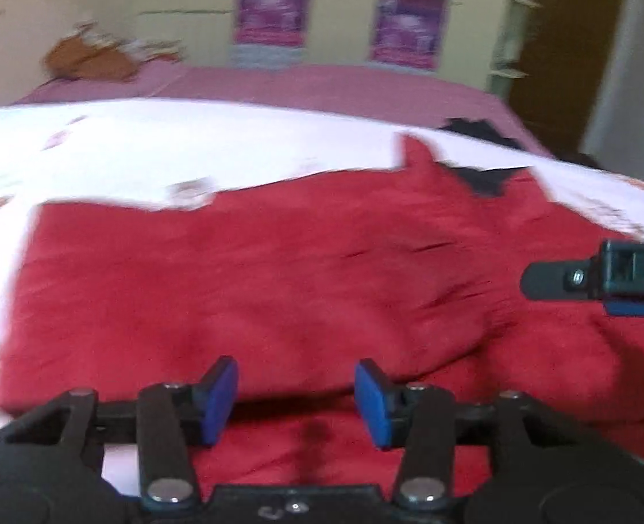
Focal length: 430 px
Question: Distance of the point at <586, 282> from the lens, in meters? Digits only.
Answer: 0.16

Question: Measure the straight-line distance from the point at <593, 27> to the point at <7, 102>. Use meters. Digits only.
Answer: 3.38

Question: Between the point at <7, 102> and the point at <593, 27>, which is nearer the lens?
Answer: point at <7, 102>

Question: I'm wondering how far the point at <319, 55> is from the point at <341, 14>. Use meters. Digits only.
Answer: 0.26

Question: Distance of the point at <94, 33> from the lens, in meters? Digits only.
Answer: 1.36

Question: How far away from the viewer does the point at <329, 475> sit, in meters? Digits only.
Answer: 0.16

Question: The point at <94, 33> from the point at <586, 282>, distance, in meters? Digits only.
Answer: 1.82

Question: Work out how far the point at <319, 55> is from the camera's viewpoint. Use meters. Digits only.
Answer: 2.10

